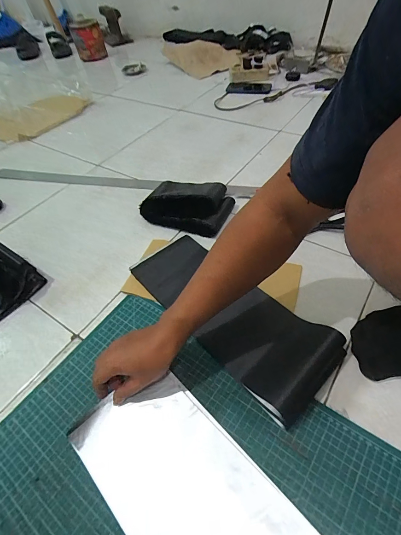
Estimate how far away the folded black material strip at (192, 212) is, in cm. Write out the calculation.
Edge pixels: (149, 194), (230, 214)
True size ≈ 19.2 cm
Apparent size = √((230 − 149)² + (214 − 194)²) = 83 px
Focal length ≈ 280 px
Distance from the camera = focal length × true size ÷ apparent size = 280 × 19.2 ÷ 83 = 64.8 cm
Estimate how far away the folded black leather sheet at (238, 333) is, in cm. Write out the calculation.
Edge pixels: (172, 242), (318, 392)
True size ≈ 35.7 cm
Apparent size = √((318 − 172)² + (392 − 242)²) = 209 px
Distance from the camera = focal length × true size ÷ apparent size = 280 × 35.7 ÷ 209 = 47.8 cm
